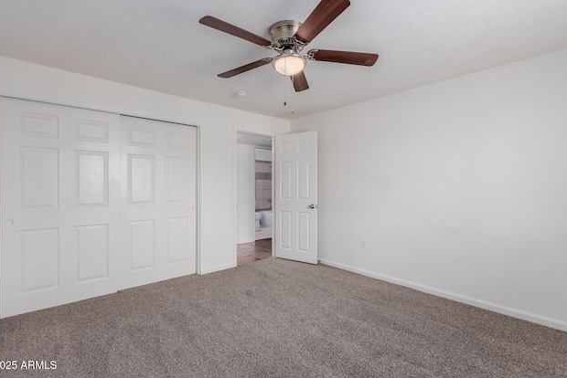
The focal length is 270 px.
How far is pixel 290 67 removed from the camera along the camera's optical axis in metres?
1.90

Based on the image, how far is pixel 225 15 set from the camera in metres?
1.78

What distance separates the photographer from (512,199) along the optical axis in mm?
2500

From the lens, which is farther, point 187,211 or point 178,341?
point 187,211

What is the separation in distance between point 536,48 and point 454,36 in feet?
2.70

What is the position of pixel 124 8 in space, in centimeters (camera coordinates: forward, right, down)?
(171, -101, -115)

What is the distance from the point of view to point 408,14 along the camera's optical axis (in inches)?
69.3

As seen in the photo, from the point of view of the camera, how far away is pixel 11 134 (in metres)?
2.43

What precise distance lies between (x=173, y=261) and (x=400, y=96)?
354 cm

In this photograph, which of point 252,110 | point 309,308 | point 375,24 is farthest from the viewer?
point 252,110

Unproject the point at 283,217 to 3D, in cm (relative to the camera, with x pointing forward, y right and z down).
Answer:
(443, -1, 47)

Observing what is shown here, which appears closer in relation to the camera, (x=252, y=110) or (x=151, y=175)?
(x=151, y=175)

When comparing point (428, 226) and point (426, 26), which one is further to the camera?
point (428, 226)

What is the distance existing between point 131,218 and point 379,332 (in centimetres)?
286

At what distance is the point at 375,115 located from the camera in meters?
3.51

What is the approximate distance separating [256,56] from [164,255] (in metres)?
2.62

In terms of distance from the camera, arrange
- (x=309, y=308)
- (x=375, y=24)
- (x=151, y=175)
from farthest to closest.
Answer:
(x=151, y=175), (x=309, y=308), (x=375, y=24)

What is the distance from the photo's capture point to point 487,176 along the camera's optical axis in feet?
8.64

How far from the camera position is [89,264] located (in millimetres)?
2864

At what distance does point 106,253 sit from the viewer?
2970mm

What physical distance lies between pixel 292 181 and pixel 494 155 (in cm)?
256

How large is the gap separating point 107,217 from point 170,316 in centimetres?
133

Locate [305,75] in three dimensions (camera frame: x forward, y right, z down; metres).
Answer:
(2.73, 0.23, -1.16)
